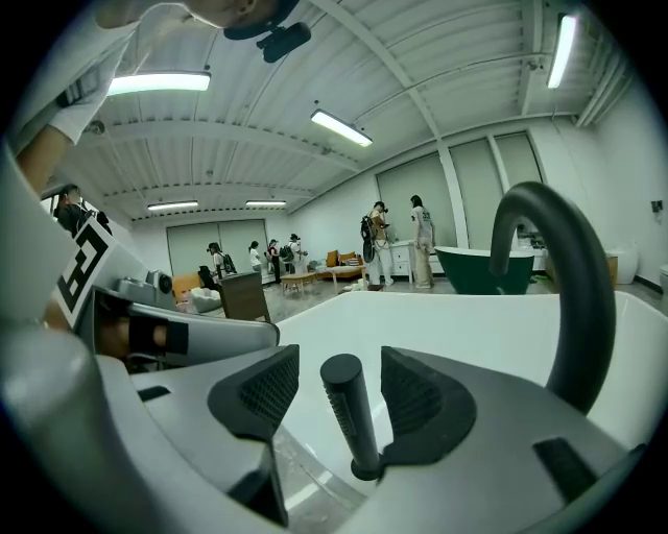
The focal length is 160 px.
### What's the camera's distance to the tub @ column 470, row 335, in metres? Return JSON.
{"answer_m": 0.4}

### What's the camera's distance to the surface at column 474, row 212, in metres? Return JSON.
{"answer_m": 2.4}

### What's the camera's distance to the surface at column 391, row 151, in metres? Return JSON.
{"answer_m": 2.9}

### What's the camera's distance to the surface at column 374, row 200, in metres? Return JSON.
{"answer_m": 3.8}

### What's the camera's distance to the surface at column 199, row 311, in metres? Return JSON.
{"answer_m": 3.0}

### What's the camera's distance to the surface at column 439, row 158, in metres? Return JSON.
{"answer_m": 2.5}

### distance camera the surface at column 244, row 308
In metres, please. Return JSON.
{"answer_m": 1.7}

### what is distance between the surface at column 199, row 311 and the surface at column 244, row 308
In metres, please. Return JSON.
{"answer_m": 2.6}

